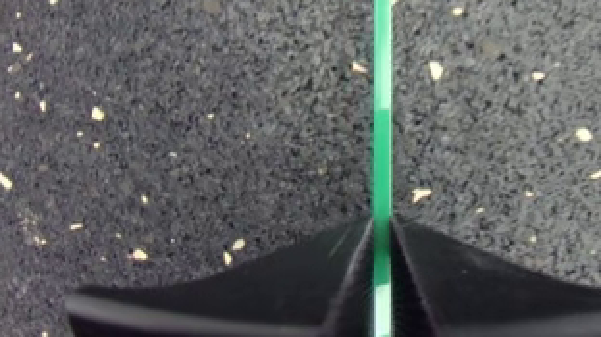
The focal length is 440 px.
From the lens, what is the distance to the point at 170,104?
0.487ft

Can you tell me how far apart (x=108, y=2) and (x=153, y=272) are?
0.334ft

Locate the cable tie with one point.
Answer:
(380, 76)

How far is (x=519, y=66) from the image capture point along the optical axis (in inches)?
5.23

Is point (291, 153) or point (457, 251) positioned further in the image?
point (291, 153)

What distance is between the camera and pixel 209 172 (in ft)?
0.484

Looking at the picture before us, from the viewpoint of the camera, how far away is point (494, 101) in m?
0.135

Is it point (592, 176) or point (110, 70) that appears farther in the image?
point (110, 70)

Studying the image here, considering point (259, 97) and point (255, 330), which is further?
point (259, 97)

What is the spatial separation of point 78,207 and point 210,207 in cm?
5.7

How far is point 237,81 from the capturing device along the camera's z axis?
0.477ft

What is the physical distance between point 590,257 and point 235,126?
0.134 meters

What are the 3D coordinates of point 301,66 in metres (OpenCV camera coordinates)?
(0.000, -0.034, 0.142)

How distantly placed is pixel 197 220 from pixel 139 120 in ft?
0.134

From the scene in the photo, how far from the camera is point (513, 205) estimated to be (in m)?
0.135

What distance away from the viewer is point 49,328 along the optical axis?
0.160 meters

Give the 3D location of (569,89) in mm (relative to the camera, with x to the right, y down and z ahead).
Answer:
(93, -26, 131)

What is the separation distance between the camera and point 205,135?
0.483 feet
